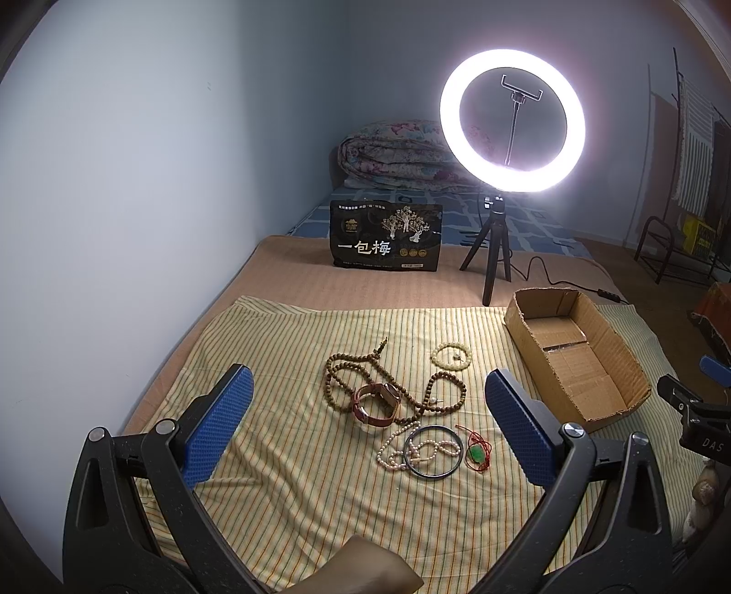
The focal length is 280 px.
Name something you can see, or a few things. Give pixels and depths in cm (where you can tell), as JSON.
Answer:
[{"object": "tripod", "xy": [511, 123]}, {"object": "black snack bag", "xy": [386, 235], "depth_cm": 57.6}, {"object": "striped yellow cloth", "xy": [283, 475], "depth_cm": 25.1}, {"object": "long brown bead strand", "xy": [340, 389]}, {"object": "pale bead bracelet", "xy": [452, 357]}, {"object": "dark bangle", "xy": [434, 451]}]

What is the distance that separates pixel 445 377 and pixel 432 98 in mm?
1466

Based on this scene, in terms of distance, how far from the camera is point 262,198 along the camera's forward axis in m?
0.68

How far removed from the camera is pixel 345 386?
0.35 metres

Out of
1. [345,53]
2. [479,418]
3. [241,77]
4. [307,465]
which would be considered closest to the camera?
[307,465]

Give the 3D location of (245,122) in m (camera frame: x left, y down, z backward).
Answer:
(0.285, -0.390, -0.535)

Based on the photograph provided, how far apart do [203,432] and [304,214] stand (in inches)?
38.15

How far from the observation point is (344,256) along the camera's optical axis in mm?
605

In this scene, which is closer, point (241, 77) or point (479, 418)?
point (479, 418)

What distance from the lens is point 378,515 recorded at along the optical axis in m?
0.22

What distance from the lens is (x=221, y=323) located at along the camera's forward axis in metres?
0.45

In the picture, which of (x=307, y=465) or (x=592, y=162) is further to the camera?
(x=592, y=162)

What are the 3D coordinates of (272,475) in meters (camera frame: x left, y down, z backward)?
(0.105, 0.208, -0.249)

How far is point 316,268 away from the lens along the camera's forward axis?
615 mm

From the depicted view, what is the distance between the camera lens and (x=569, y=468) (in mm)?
46

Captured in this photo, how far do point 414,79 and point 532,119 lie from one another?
0.71m

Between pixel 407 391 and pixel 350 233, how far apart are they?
352 millimetres

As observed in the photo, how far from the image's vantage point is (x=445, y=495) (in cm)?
22.9
